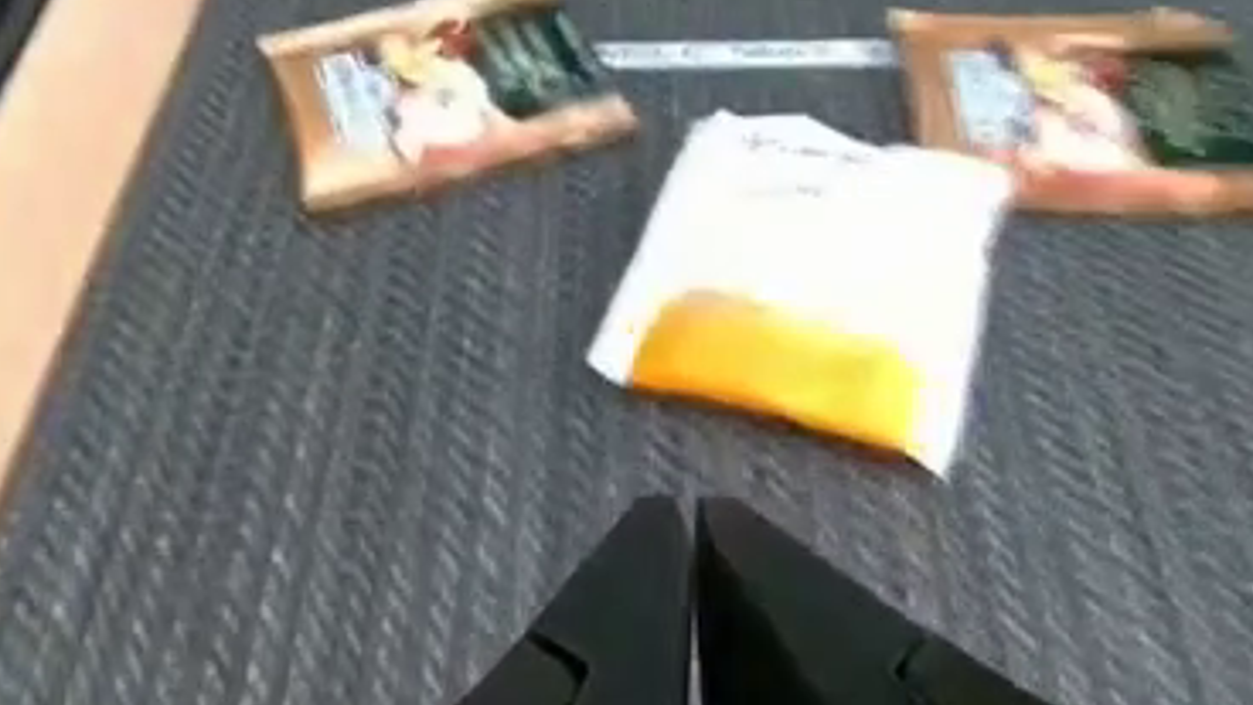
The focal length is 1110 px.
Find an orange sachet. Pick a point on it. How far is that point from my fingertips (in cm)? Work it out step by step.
Where the fingertips would meet: pixel (708, 537), depth ≈ 10.9 cm
Orange sachet: pixel (815, 298), depth ≈ 21.5 cm
Forward = object depth - fingertip depth = 21.5 - 10.9 = 10.6 cm
Right of the fingertips ≈ 3.1 cm
Down from the fingertips ≈ -2.8 cm
Distance = √(forward² + right² + down²) = √(10.6² + 3.1² + (-2.8)²) = 11.4 cm
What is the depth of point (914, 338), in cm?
21.0
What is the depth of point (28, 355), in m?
0.225
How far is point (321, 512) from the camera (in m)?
0.198
